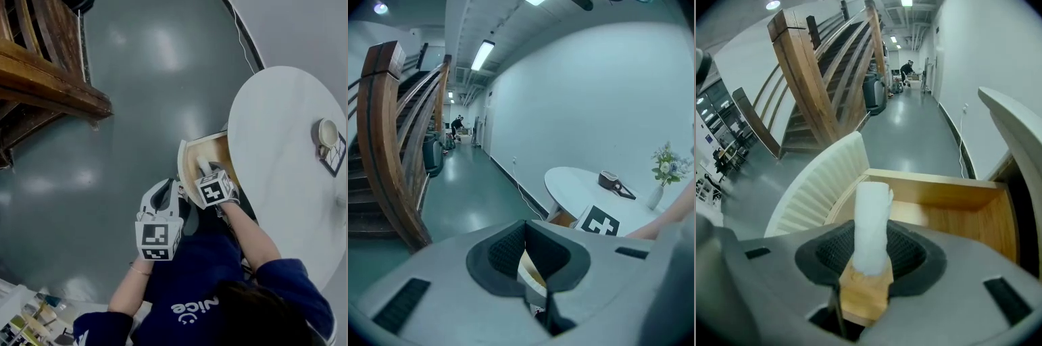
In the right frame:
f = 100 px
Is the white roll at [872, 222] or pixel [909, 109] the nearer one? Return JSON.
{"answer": "white roll at [872, 222]"}

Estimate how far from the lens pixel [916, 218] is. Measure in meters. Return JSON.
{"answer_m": 0.20}

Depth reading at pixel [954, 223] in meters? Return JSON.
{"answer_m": 0.17}

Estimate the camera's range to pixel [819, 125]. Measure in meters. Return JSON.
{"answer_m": 0.63}

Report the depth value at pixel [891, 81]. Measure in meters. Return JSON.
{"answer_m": 2.20}

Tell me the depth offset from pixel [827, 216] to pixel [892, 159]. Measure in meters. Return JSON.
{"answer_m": 0.87}

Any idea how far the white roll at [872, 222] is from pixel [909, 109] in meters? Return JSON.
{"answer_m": 2.24}

